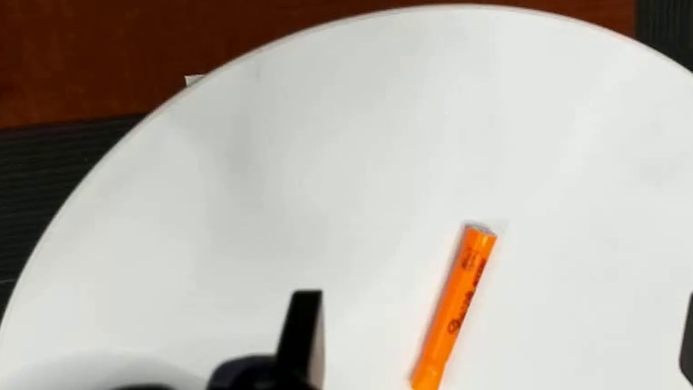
Operator: camera to the marker at (452, 314) distance pls
Use a full sentence.
Robot: In this image, the depth of the marker at (452, 314) is roughly 395 mm.
Operator: Range to the white table at (561, 138)? Use a full sentence.
Robot: The white table at (561, 138) has a depth from the camera of 411 mm.
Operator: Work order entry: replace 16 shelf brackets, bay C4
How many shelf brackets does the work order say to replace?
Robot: The work order says to replace 16 shelf brackets.
Operator: how far apart point (462, 0) and the marker at (452, 314)
Use a full sentence.
Robot: In the real scene, point (462, 0) and the marker at (452, 314) are separated by 825 mm, point to point.
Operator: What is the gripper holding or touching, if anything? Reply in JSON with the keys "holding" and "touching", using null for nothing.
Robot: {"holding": null, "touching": null}
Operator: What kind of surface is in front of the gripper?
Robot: It is a smooth white surface with a rounded edge, like a round tabletop.
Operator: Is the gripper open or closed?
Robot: It is open.
